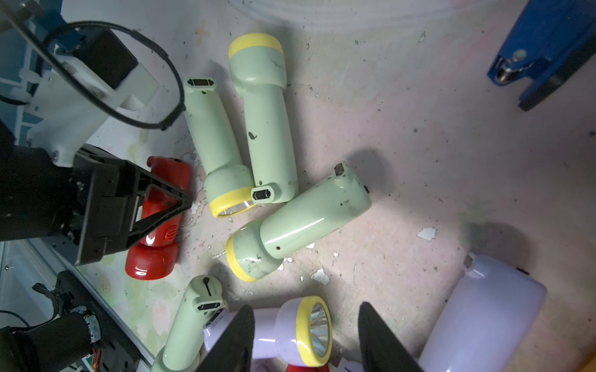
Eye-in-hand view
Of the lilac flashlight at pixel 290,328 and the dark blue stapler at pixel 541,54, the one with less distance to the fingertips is the lilac flashlight.
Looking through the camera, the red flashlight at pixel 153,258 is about 9 inches away.
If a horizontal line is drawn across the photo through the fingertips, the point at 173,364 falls below it.
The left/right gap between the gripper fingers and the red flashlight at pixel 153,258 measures 6 inches left.
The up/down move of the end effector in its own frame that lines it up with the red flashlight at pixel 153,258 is 3 inches down.
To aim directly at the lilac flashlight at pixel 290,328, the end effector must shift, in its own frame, down.
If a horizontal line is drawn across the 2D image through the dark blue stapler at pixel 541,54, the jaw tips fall below it.
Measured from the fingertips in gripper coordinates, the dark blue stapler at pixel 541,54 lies 5 inches right, 4 inches up and 3 inches forward.
